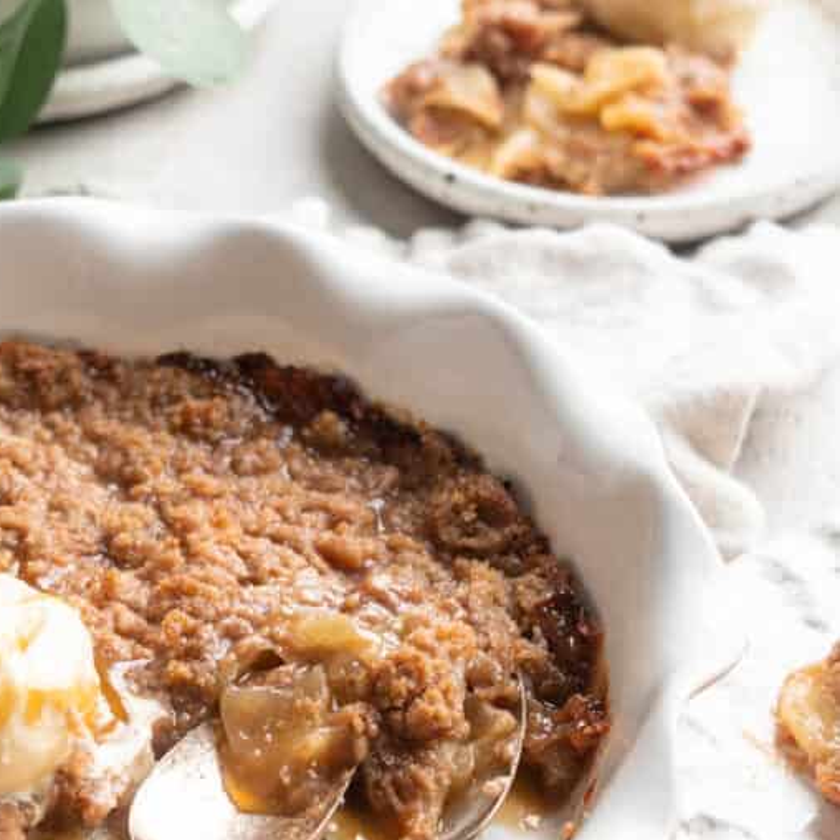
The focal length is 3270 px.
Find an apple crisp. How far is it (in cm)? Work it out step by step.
Location: (566, 98)
Edge pixels: (404, 70), (749, 138)
Size in pixels = sqrt((749 - 404)^2 + (138 - 70)^2) = 352 px
True size: about 10.4 cm
Depth = focal length * true size / size in pixels = 3270 * 10.4 / 352 = 96.6 cm
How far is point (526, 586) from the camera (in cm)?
77.1
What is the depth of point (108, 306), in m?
0.84
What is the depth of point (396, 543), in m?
0.79
